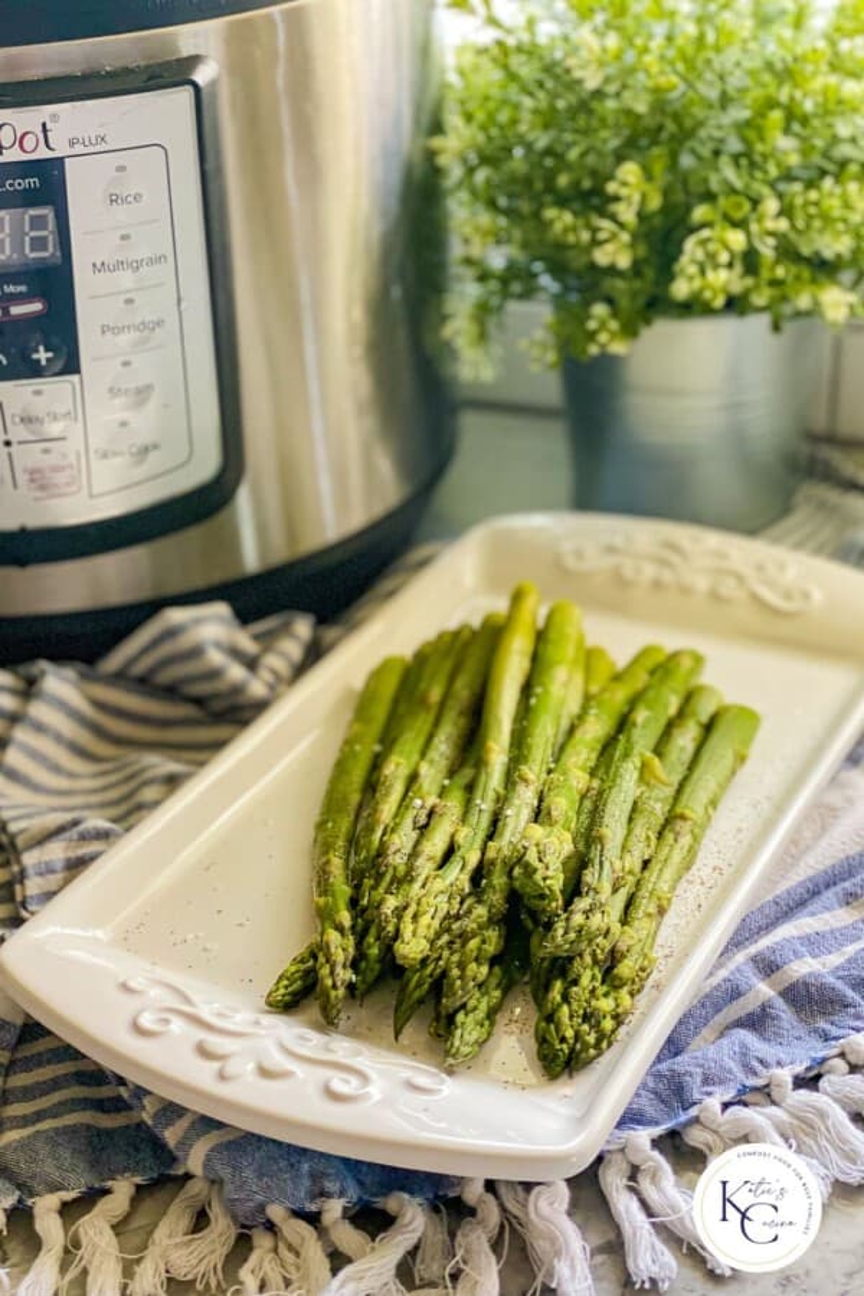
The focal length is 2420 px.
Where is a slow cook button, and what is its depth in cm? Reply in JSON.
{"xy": [128, 460], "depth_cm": 83.0}
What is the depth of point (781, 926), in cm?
76.4
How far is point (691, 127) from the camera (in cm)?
85.9
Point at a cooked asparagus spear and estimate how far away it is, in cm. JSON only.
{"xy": [605, 863], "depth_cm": 73.9}
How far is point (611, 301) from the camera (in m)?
0.92
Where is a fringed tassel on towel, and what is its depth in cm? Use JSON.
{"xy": [667, 1197], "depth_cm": 68.5}
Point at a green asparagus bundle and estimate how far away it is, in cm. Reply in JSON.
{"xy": [513, 830], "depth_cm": 75.2}
